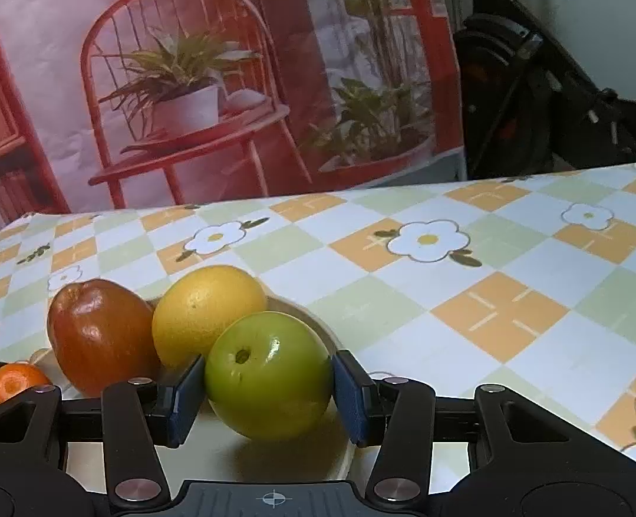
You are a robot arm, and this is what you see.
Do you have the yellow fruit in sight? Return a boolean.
true
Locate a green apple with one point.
(269, 374)
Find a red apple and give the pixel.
(101, 335)
